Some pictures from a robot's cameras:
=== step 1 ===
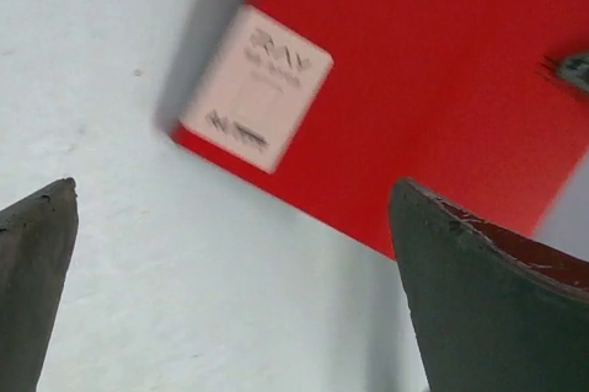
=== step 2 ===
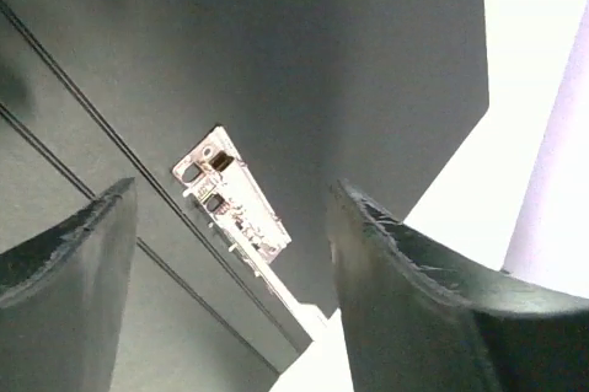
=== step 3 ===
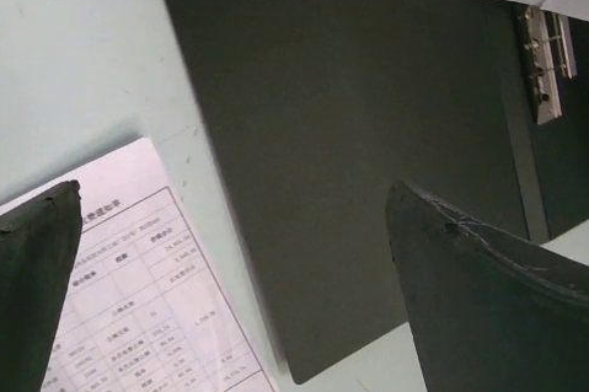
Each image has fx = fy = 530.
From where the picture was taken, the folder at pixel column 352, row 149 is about 37.9 centimeters away.
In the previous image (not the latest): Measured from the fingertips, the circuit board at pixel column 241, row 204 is 9.4 centimeters away.
